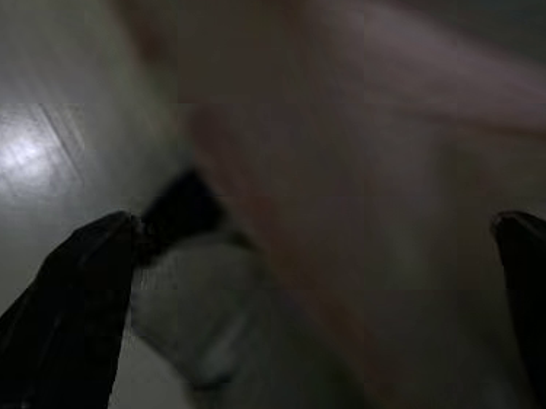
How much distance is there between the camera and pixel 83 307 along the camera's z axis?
0.086 metres

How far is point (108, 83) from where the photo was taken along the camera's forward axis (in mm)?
546

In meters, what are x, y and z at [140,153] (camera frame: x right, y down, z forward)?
(-0.126, -0.049, 0.564)

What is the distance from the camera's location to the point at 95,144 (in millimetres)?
559

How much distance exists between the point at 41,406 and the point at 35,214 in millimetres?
531

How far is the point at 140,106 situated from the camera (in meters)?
0.553

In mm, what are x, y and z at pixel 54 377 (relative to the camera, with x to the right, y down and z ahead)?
(-28, 22, 76)

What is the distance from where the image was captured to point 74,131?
1.817 ft

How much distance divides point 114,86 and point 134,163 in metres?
0.075

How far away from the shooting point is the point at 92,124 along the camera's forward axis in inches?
21.81

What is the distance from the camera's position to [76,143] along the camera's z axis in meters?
0.556

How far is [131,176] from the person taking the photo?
0.568 meters

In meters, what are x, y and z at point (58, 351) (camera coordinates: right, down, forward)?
(-0.028, 0.019, 0.078)

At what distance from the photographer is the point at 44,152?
1.817 ft
